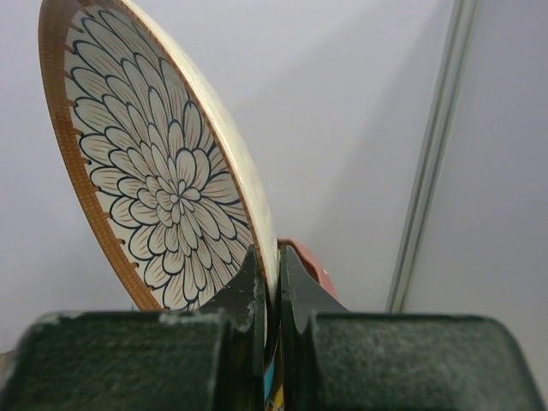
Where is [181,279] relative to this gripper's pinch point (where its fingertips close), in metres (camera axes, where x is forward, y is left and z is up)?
(0.075, 0.063, -0.028)

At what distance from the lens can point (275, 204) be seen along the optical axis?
0.538 m

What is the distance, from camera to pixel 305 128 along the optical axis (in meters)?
0.519

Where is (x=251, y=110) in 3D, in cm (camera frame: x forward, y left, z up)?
(47.0, 3.7, 13.8)

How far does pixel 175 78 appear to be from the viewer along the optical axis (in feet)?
0.487

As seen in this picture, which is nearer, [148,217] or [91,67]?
[91,67]

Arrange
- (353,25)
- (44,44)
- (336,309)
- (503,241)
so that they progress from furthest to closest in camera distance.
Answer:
(503,241) → (353,25) → (44,44) → (336,309)

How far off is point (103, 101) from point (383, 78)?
0.478 meters

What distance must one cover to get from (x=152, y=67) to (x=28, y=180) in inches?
11.83

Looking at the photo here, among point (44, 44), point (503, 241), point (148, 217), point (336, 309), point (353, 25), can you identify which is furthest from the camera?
point (503, 241)

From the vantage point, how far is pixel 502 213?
1.800 ft

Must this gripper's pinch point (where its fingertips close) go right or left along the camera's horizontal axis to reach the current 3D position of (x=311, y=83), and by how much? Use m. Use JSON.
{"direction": "right", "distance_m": 0.052}

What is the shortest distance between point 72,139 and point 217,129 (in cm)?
17.0

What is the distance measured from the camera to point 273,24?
17.65 inches

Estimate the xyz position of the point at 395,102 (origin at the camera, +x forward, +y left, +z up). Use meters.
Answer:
(0.581, -0.205, 0.186)

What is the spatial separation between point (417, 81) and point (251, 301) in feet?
2.011

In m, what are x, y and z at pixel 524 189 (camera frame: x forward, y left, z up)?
(0.515, -0.384, 0.030)

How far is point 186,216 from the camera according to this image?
20.2cm

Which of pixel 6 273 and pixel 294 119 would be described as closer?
pixel 6 273

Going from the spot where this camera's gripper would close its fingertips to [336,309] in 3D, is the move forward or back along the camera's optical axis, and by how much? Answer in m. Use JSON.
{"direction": "back", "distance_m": 0.071}

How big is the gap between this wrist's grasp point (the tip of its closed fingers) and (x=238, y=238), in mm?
29

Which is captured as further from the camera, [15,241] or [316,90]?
[316,90]

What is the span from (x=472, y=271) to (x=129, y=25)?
25.57 inches

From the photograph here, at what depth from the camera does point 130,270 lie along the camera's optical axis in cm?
23.8

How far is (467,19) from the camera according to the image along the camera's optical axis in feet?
1.842

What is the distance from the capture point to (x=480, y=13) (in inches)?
21.74

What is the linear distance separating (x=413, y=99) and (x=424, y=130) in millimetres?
69
